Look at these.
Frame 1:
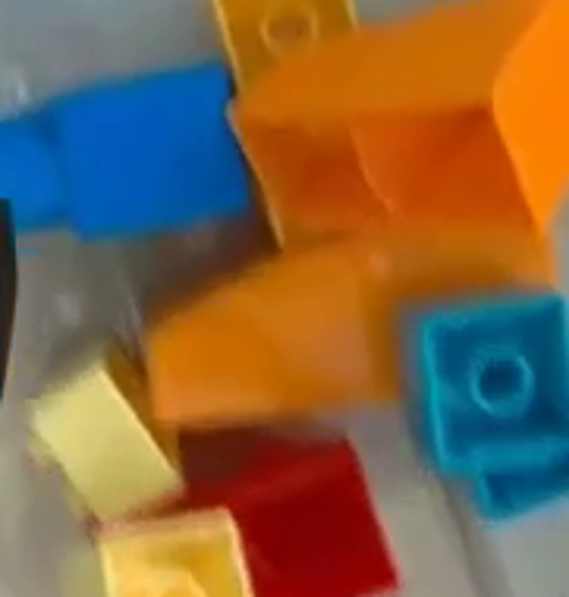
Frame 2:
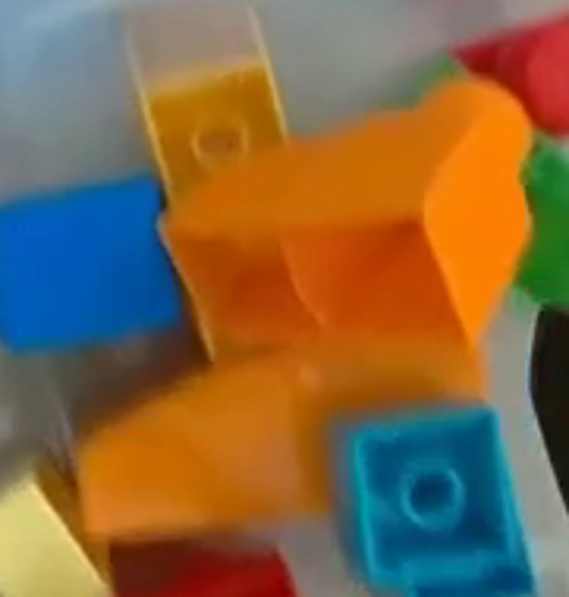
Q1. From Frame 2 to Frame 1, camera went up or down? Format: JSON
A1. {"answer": "down"}

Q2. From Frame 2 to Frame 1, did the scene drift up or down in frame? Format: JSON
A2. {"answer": "up"}

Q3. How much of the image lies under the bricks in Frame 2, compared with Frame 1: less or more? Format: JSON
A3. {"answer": "less"}

